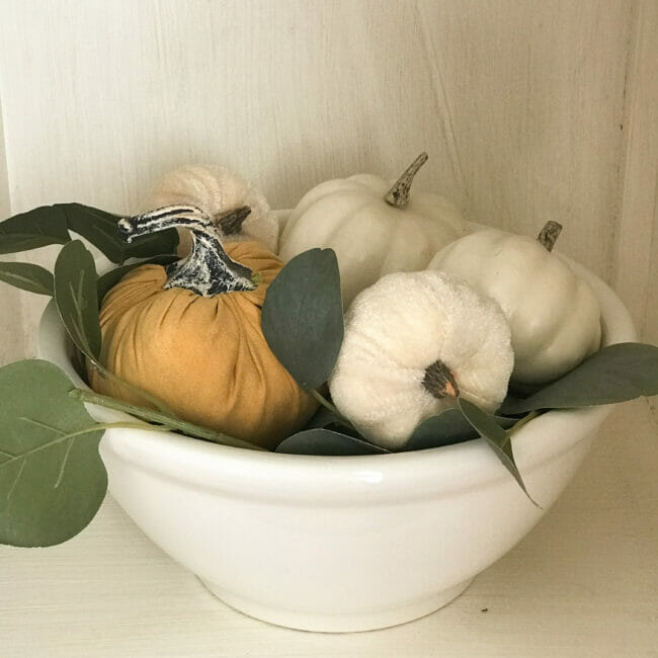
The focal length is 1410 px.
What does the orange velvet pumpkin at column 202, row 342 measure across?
90 mm

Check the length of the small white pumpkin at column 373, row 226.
91 mm

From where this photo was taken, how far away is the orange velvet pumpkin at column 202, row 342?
620 mm

